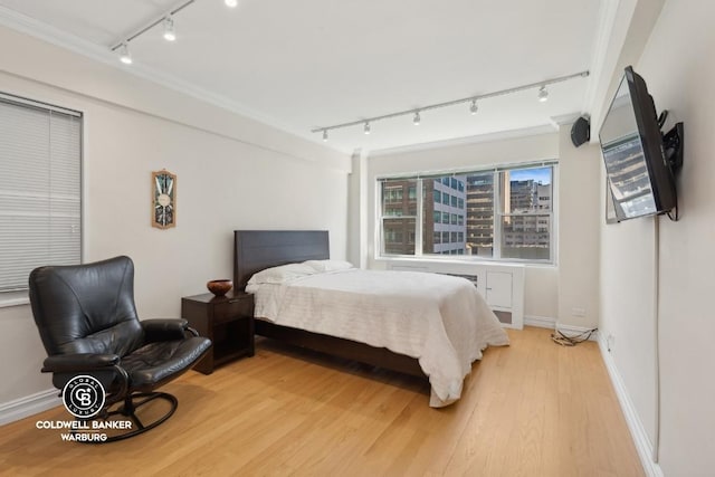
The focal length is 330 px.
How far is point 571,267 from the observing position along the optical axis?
3.97 metres

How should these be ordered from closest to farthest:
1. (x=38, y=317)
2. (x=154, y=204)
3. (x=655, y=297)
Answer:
(x=655, y=297)
(x=38, y=317)
(x=154, y=204)

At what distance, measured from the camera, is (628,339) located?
7.72 feet

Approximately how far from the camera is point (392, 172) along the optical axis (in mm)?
5684

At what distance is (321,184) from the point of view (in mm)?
5145

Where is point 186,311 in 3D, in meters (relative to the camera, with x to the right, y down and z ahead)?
(-1.66, 0.70, 3.19)

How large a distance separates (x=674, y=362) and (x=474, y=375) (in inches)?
67.1

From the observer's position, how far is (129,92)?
2.82 meters

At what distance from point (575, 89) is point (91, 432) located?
4850 millimetres

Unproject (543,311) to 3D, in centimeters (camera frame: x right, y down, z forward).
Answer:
(249, 97, 443)

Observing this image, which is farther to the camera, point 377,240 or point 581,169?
point 377,240

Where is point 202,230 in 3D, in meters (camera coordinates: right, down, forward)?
(-1.63, -0.08, 3.49)

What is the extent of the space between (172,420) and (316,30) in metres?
2.88

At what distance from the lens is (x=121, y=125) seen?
9.27ft

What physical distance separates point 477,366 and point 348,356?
1.26 m

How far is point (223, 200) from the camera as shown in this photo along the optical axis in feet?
12.1

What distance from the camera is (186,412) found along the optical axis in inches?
92.4

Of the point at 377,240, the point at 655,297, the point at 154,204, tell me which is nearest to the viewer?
the point at 655,297

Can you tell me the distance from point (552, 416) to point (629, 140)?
1.88 meters

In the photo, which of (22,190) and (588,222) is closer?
(22,190)

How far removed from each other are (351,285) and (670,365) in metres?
2.34

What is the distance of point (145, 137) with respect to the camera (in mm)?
2996

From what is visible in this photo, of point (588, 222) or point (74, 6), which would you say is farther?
point (588, 222)
